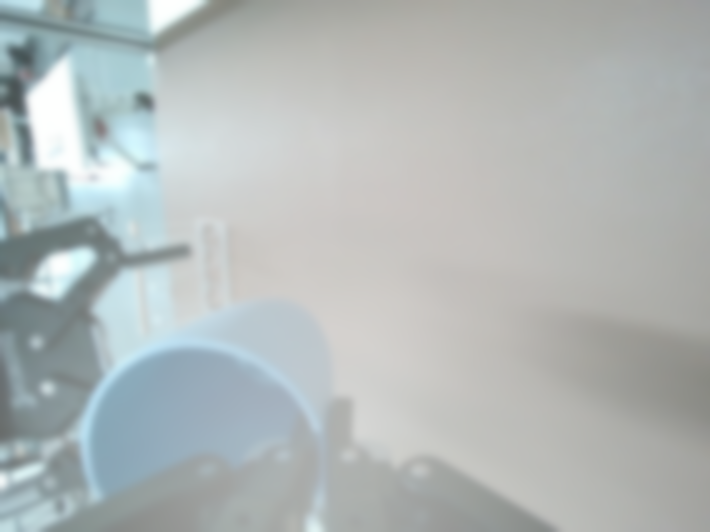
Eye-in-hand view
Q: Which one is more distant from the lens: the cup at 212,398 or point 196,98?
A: Point 196,98
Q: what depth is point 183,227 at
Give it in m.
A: 1.102 meters
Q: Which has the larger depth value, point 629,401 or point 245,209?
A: Point 245,209
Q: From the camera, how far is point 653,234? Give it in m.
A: 0.354 meters
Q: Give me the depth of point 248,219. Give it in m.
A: 0.851 meters
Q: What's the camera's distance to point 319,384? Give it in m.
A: 0.155 meters
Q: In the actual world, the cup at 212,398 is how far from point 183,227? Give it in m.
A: 0.992 meters
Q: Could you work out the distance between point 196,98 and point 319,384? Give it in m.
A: 0.951 meters
